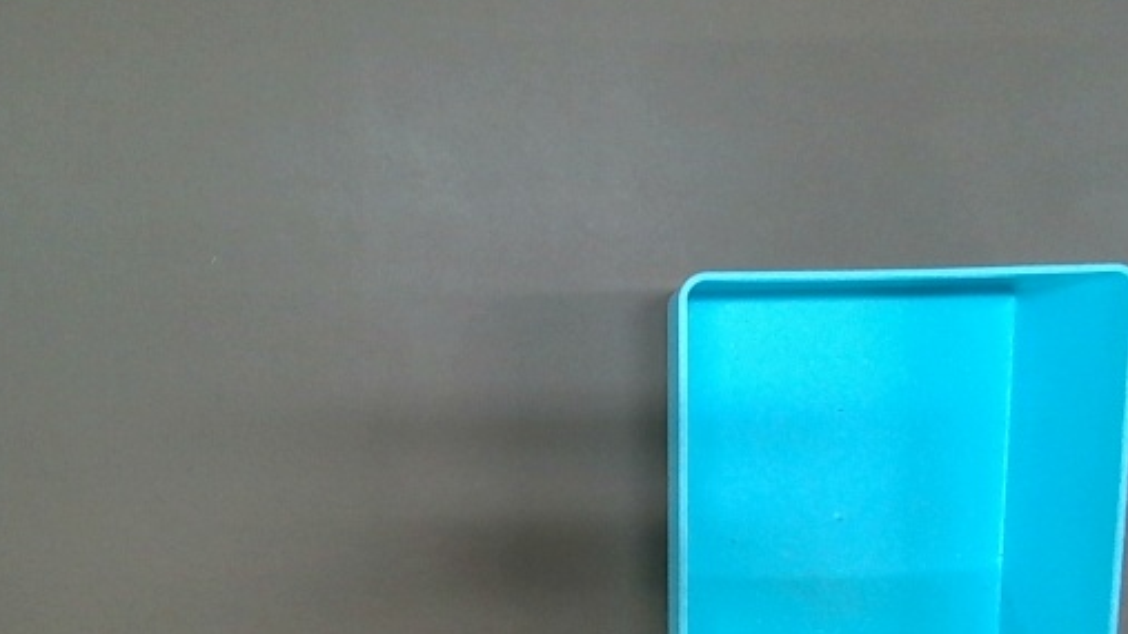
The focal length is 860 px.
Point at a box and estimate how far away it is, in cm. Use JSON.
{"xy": [902, 443], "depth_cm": 55.3}
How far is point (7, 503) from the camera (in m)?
0.551
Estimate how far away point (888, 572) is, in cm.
56.3
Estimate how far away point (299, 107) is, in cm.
52.4
